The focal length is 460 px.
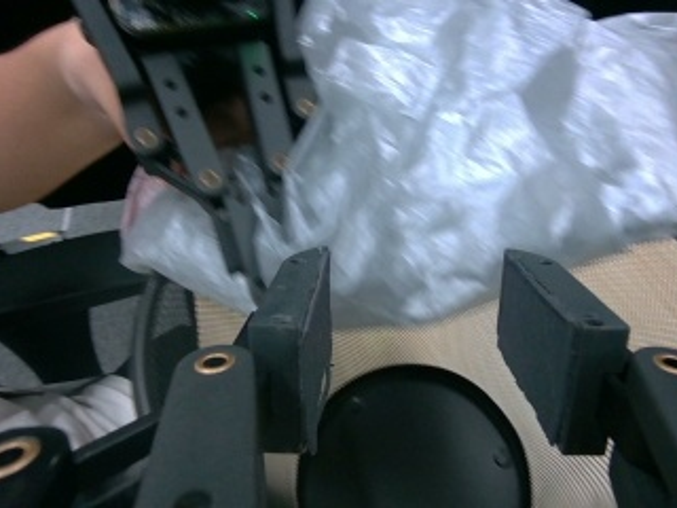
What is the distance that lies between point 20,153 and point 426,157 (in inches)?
11.85

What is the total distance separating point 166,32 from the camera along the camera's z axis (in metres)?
0.159

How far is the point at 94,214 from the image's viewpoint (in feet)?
5.395

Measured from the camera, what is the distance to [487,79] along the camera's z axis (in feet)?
0.476

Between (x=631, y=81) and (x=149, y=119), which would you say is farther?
(x=149, y=119)

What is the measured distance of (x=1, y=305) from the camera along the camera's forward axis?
1.536 feet

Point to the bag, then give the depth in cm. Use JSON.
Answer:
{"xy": [479, 159], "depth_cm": 12.9}

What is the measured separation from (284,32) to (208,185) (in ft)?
0.202

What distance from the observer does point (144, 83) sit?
16.3cm

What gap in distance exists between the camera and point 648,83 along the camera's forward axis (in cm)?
13.5

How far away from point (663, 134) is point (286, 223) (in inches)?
4.62

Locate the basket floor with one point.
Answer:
[415,445]

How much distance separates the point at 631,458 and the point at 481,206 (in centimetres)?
7.1

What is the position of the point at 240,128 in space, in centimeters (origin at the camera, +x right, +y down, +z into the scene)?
(-4.1, -5.3, 19.6)

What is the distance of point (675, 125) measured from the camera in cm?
12.6

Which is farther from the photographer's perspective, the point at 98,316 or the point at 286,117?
the point at 98,316

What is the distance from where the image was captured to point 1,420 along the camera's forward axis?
384 mm

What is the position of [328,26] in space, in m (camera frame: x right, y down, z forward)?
(-0.003, -0.085, 0.171)

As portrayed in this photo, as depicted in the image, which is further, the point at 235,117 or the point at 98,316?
the point at 98,316
